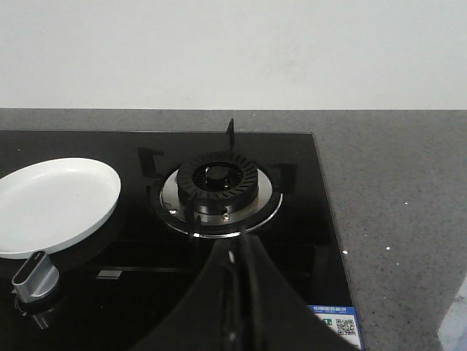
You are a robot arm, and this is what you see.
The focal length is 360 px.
Query: What is the two-direction offset between the gripper axis and the label in m? A rough figure will do. Count right and down as positive.
Result: [0.10, 0.18]
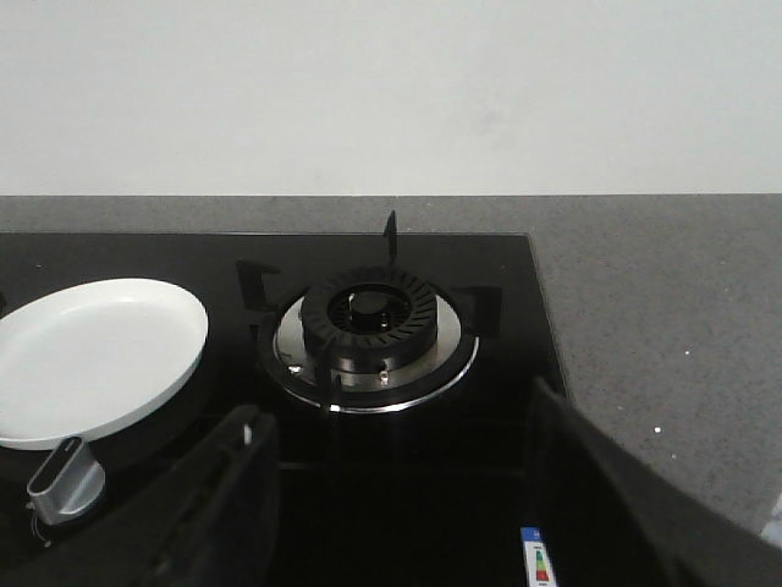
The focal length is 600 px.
Query: What is the two-direction offset between the gripper axis and the label in m? A rough figure will do. Positive means right and down.
Result: [0.08, 0.19]
